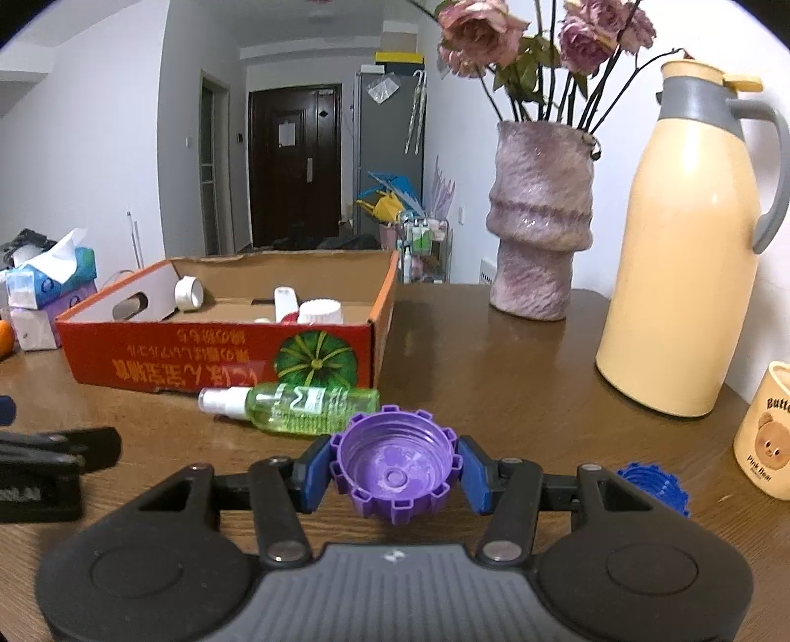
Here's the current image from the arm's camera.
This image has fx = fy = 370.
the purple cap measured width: 49 millimeters
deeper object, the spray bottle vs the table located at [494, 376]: The table
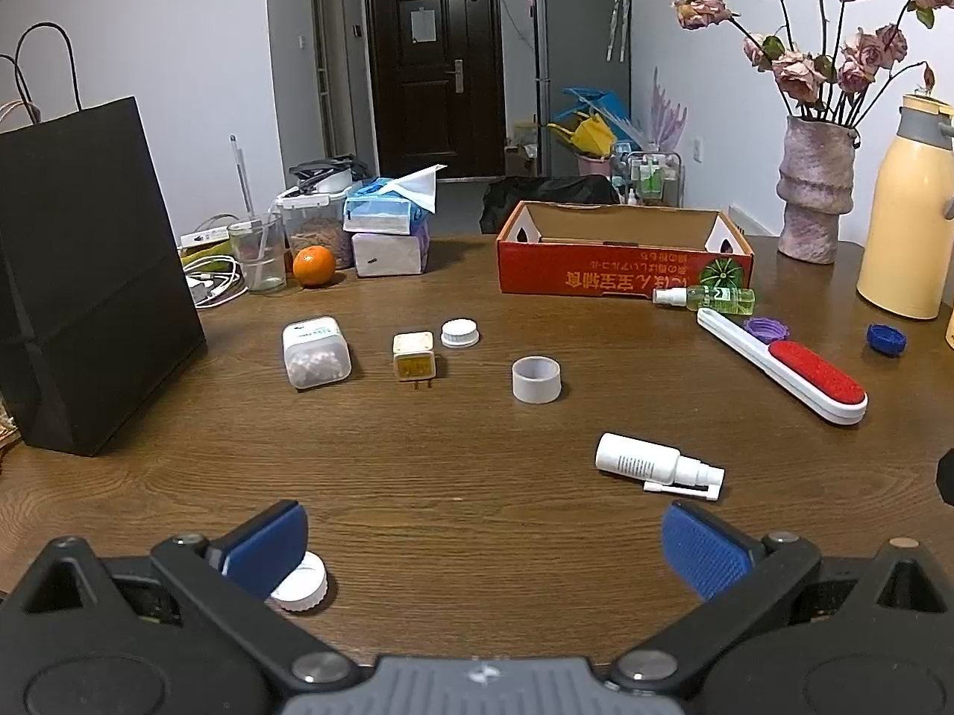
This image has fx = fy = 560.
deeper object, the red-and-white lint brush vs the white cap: The white cap
